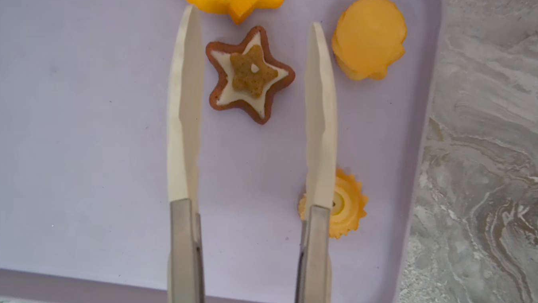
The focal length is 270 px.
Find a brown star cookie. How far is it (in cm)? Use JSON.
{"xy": [253, 76], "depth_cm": 15.1}
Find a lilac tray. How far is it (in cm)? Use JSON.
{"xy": [30, 44], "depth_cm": 15.4}
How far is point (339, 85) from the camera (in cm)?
16.8
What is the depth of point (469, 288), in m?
0.186
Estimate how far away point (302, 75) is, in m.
0.167
